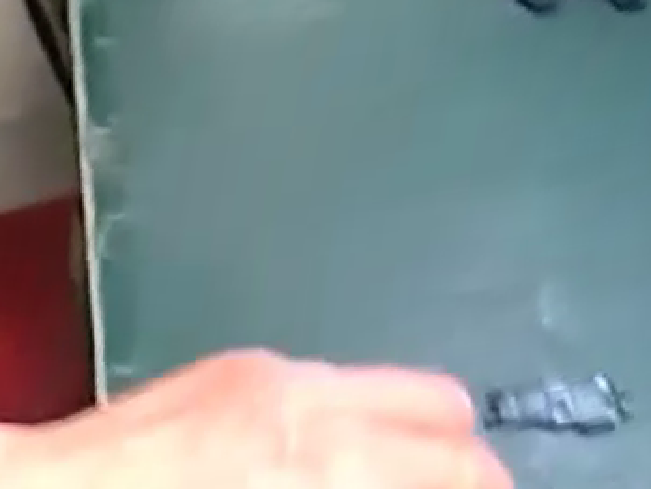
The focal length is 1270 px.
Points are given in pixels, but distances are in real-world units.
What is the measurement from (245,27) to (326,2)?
0.032 meters

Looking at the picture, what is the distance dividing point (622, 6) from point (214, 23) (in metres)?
0.149

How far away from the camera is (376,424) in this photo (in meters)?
0.269

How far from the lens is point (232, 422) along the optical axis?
0.879 ft

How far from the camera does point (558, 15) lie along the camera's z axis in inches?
18.97

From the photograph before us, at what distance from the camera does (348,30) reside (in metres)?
0.479

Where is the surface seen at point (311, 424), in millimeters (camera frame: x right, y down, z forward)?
(-3, 37, 264)

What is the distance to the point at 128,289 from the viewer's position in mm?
421

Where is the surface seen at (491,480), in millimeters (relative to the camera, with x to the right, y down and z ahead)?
(36, 52, 291)

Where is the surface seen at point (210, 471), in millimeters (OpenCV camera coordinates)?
(-23, 45, 256)

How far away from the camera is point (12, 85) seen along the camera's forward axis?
64.8 cm

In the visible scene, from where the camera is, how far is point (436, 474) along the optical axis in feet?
0.905

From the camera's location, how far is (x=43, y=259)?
2.449 feet

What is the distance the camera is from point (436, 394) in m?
0.292
